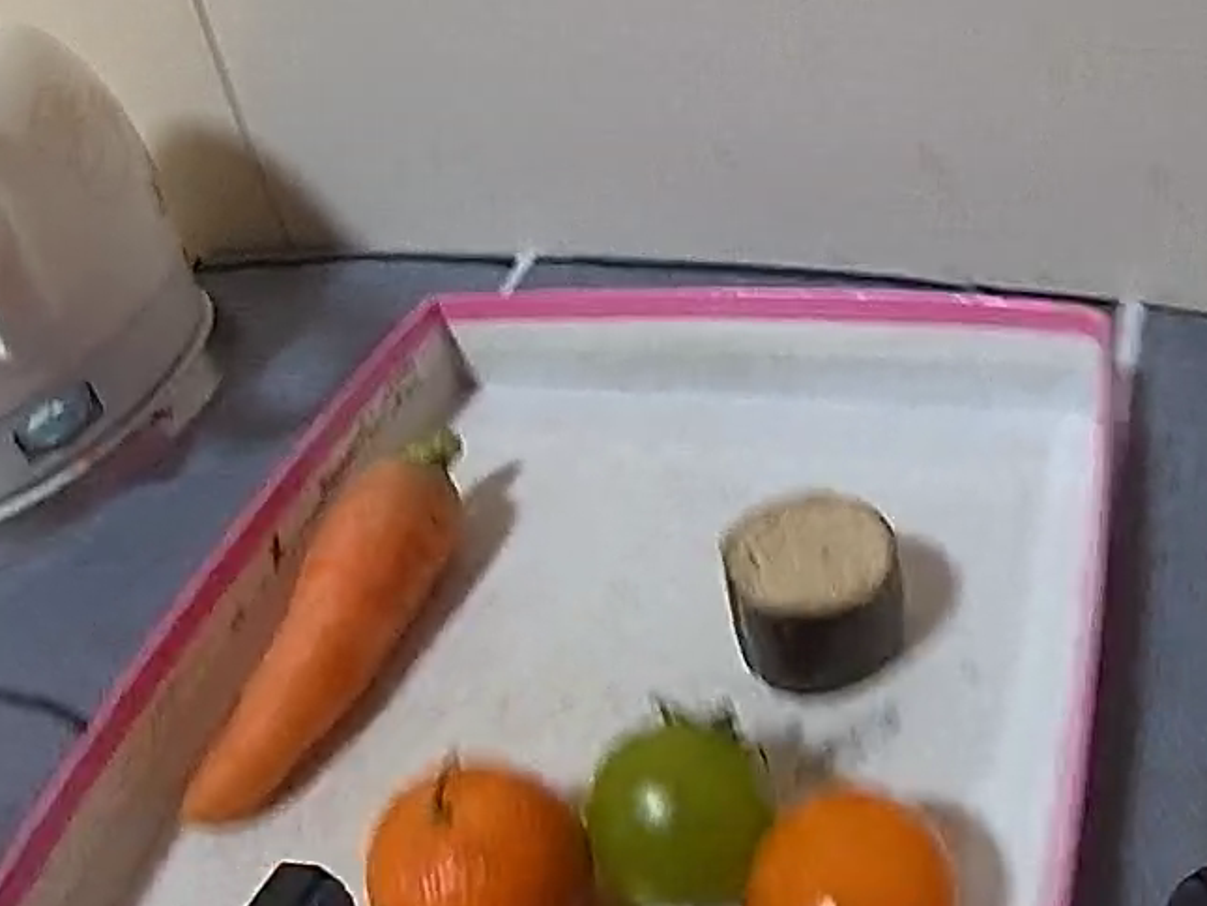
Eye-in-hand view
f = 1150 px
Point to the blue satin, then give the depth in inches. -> I'd need a view that shows the blue satin, and this one doesn't.
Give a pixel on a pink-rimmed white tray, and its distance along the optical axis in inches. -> (1071, 704), 7 in
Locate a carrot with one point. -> (334, 639)
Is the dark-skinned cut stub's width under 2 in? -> Yes.
